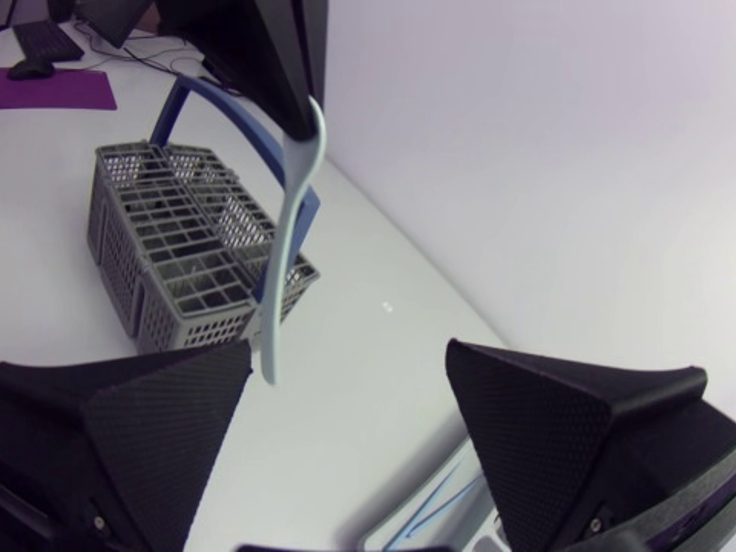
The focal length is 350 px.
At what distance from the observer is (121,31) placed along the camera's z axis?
1.812 feet

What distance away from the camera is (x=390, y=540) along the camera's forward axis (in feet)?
0.885

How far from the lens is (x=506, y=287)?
726 mm

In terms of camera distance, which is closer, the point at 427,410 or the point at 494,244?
the point at 427,410

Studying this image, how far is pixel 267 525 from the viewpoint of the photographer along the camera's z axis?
8.99 inches

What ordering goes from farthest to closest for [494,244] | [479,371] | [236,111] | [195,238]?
[494,244] > [195,238] > [236,111] > [479,371]

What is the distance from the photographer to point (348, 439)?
0.344 metres

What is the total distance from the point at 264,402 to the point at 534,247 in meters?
0.606

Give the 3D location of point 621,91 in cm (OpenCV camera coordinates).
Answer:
(52.8, -36.7, 49.7)

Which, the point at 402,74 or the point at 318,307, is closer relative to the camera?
the point at 318,307

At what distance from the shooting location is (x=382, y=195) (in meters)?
0.862

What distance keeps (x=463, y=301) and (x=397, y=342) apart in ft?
1.000

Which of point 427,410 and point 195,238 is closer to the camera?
point 195,238

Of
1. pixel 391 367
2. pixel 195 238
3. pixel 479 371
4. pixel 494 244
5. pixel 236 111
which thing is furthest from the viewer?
pixel 494 244

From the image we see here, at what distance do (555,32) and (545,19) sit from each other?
4.3cm

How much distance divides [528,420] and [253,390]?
0.310 m

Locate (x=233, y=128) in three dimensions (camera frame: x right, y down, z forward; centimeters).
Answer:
(-32.1, -35.4, 74.0)

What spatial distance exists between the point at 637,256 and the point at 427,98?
59.3 cm

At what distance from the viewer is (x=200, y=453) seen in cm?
7.0

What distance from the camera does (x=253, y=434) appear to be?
0.943ft

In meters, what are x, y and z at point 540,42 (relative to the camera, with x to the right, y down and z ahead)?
(0.387, -0.504, 0.568)

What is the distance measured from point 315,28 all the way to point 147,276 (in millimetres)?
190

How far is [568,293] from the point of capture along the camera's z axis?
2.131 feet
